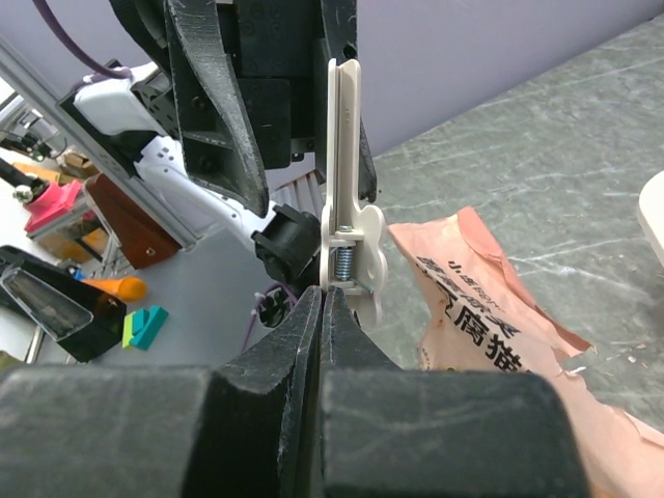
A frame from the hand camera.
Need depth of the point at x=496, y=175 from the camera. Use mm. Just the number.
Answer: 631
How much greater is the camera distance to the point at x=256, y=237 than to the point at x=461, y=292, in mm? Just the number.
Answer: 190
Find out if the point at x=142, y=136 is farther than 1000 mm from the camera
Answer: No.
